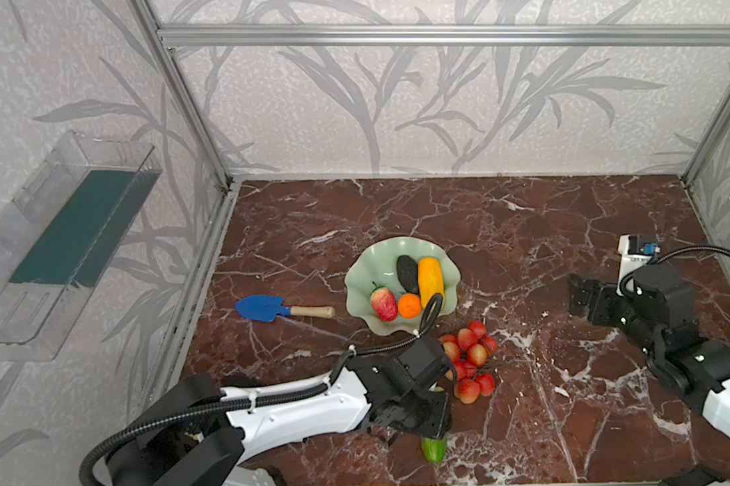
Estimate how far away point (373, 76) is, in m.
1.061
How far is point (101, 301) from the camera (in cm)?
84.1
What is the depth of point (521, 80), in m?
1.076
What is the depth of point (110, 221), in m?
0.666
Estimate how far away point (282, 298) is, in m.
1.016
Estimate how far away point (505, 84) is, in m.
1.087
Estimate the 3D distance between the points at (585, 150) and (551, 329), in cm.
49.3
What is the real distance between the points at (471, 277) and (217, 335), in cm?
52.4
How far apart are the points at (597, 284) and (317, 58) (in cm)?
71.8
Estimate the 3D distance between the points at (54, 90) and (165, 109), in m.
0.298
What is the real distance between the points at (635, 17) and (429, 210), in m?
0.594
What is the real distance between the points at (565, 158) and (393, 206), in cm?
45.2
